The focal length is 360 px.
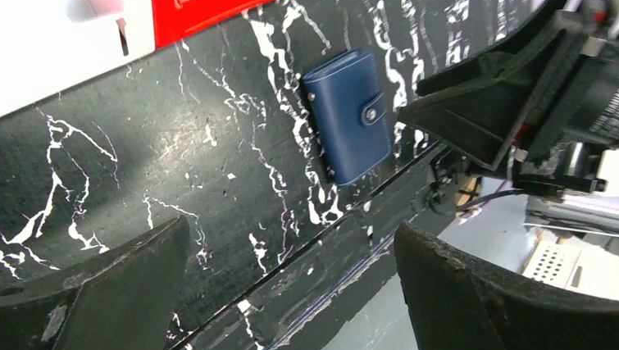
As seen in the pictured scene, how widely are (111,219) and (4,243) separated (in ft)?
0.173

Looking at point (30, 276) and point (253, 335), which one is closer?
point (30, 276)

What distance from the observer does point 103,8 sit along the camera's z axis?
0.175 metres

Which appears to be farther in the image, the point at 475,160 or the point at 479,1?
the point at 479,1

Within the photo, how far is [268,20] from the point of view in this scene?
0.262m

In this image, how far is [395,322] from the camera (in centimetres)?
47.1

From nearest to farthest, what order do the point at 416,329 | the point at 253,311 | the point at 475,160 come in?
the point at 416,329, the point at 475,160, the point at 253,311

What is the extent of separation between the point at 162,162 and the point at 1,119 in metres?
0.085

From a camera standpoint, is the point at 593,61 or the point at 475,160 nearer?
the point at 593,61

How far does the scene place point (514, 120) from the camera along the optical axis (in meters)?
0.240

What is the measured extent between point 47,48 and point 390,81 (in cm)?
30.4

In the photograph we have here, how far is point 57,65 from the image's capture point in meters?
0.150

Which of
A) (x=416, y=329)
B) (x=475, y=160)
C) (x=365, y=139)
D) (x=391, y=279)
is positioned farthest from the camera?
(x=391, y=279)

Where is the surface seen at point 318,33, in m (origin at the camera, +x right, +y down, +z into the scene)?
(0.007, -0.118, 0.296)

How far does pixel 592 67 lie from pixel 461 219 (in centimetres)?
37.6

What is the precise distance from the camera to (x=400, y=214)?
43.3 cm

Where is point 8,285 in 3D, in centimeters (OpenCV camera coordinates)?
(-16.2, 6.0, 18.1)

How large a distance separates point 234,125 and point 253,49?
0.188ft

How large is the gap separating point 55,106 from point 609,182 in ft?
1.649

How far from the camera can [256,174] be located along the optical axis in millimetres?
279

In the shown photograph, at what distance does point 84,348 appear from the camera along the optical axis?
7.3 cm

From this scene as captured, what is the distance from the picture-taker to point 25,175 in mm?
179

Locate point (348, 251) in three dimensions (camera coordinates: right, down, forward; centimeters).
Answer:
(4.1, 8.1, 37.7)
